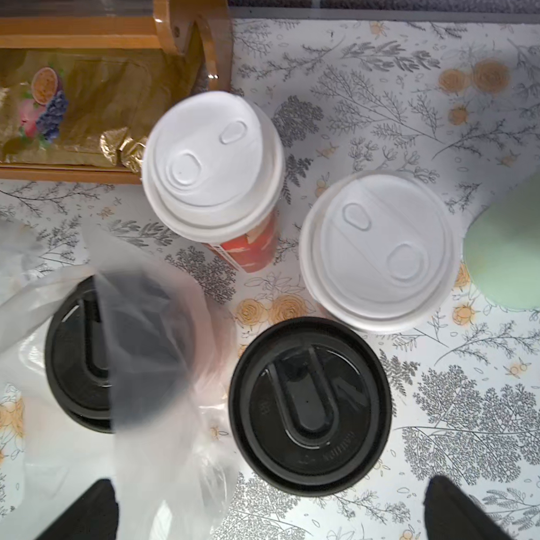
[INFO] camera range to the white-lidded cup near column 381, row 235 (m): 0.197
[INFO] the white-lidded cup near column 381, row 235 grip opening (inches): 3.5
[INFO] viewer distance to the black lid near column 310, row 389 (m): 0.185
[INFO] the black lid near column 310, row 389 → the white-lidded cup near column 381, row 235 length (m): 0.087
